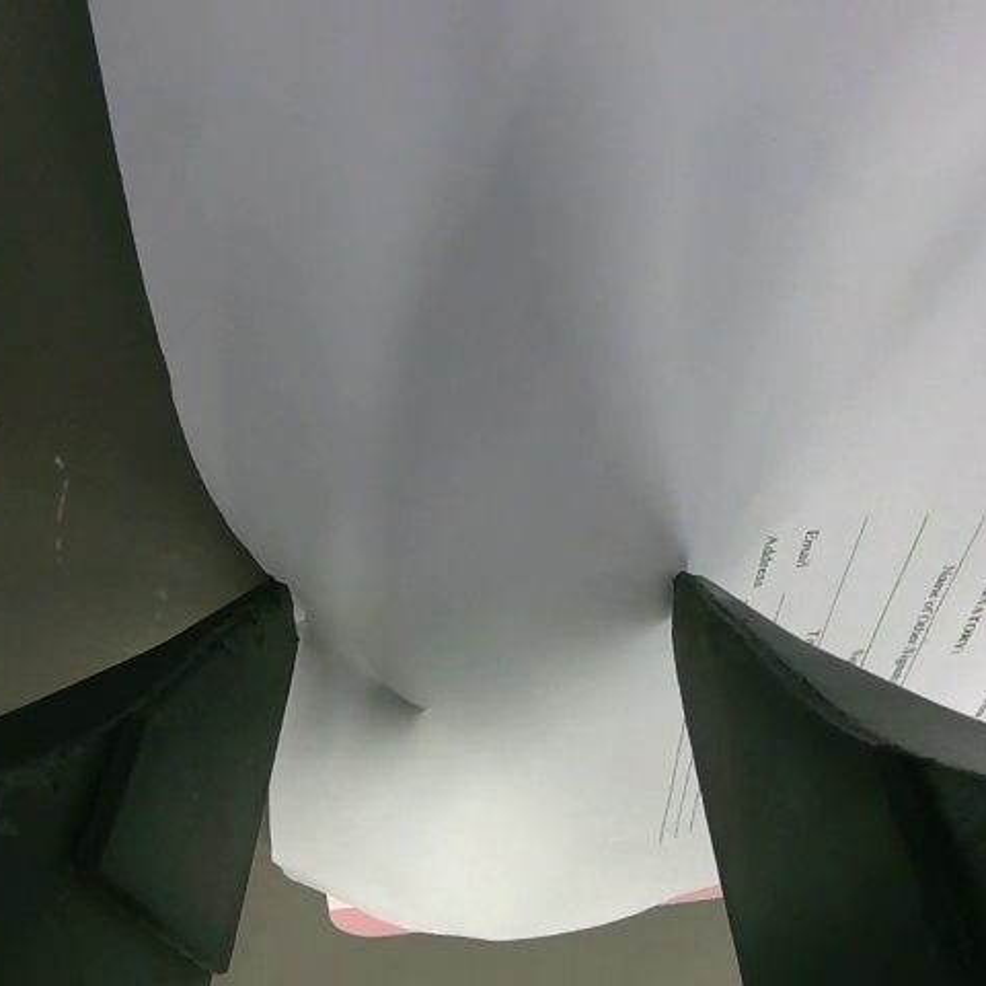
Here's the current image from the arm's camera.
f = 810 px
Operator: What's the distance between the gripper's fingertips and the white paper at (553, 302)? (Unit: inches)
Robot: 2.2 inches
